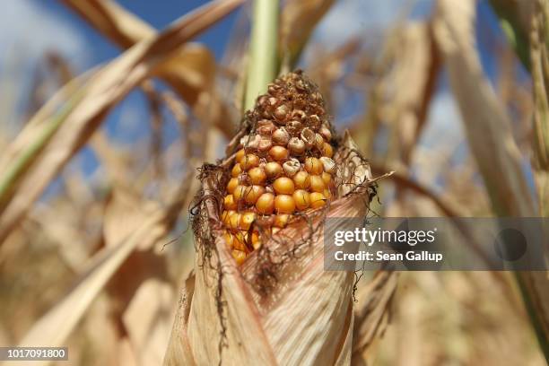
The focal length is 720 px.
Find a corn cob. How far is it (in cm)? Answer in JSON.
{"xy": [279, 164], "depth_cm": 29.3}
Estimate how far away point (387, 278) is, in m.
0.36
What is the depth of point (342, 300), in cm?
27.5
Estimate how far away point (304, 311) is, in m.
0.27
